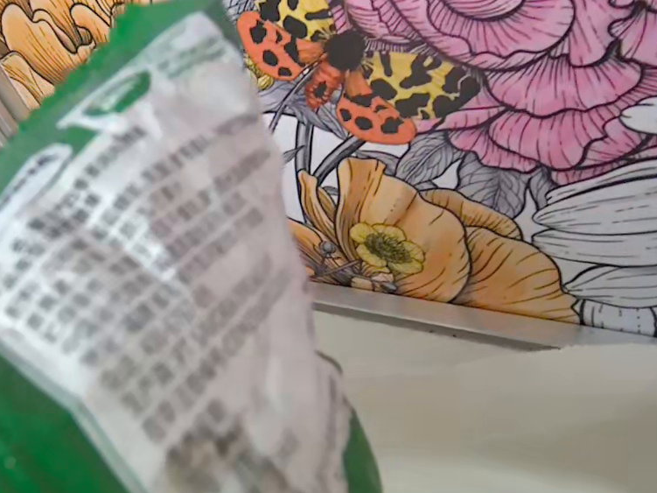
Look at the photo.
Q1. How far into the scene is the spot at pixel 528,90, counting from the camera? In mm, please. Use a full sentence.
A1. The camera sees the spot at pixel 528,90 at a depth of 382 millimetres.

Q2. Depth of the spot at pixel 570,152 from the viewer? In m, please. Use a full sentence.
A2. The spot at pixel 570,152 has a depth from the camera of 0.404 metres.

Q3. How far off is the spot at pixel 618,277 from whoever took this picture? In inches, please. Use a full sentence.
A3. Measured from the camera, the spot at pixel 618,277 is 18.3 inches away.

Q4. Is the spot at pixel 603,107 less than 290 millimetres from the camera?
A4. No.

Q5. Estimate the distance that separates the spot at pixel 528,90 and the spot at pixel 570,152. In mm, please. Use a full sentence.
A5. The spot at pixel 528,90 and the spot at pixel 570,152 sit about 48 millimetres from each other.

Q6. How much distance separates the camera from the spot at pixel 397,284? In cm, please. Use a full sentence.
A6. The spot at pixel 397,284 lies at roughly 55.7 centimetres from the camera.

